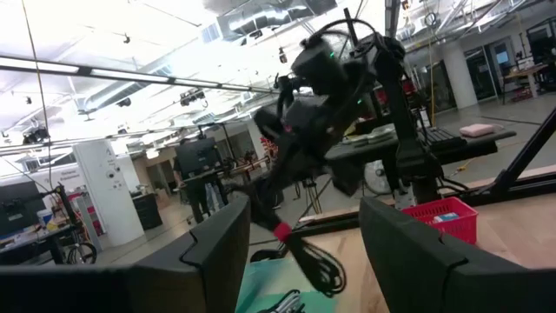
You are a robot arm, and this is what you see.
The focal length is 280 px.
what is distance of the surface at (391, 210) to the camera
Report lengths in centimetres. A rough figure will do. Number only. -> 9
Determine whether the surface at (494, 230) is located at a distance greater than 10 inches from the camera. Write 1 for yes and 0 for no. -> 1
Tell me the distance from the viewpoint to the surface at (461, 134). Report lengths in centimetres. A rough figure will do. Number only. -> 102
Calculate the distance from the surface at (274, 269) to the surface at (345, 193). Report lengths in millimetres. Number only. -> 263
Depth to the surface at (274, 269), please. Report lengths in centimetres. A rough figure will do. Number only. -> 55
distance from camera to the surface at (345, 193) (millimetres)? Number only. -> 370
